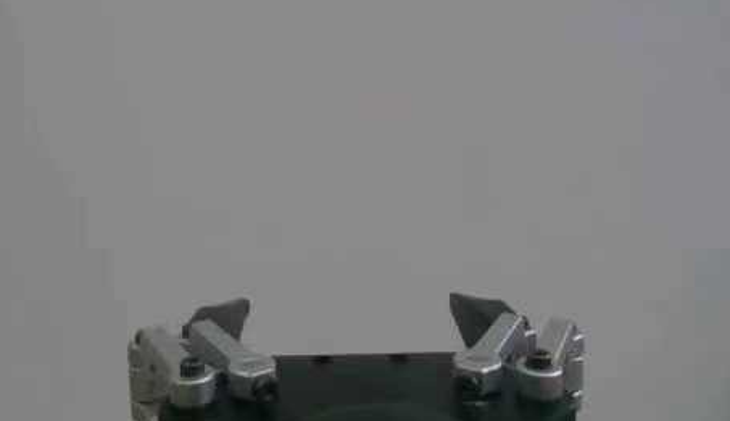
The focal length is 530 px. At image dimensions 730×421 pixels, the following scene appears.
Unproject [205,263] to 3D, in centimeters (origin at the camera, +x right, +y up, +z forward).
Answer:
(-16.2, -5.4, 53.2)

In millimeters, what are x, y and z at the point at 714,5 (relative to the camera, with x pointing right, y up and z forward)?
(363, 213, 559)

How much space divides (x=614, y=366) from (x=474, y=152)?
9.76 inches

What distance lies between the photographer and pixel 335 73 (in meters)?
0.54

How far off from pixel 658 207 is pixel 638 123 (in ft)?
0.29

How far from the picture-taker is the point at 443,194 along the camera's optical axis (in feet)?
1.81

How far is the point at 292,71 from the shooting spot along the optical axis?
54.0cm

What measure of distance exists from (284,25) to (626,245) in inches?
16.16

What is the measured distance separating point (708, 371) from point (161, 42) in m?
0.63

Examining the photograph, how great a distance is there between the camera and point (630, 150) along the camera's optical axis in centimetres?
55.2

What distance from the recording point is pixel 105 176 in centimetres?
52.7

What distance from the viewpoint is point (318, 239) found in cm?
54.1

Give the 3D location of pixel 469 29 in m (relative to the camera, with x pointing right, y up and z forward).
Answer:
(0.108, 0.187, 0.550)

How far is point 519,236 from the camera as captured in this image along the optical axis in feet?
1.80

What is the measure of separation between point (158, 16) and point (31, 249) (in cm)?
27.1

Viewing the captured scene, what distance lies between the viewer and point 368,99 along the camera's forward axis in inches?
21.48

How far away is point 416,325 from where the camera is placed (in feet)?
1.78

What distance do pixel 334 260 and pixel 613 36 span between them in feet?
1.22
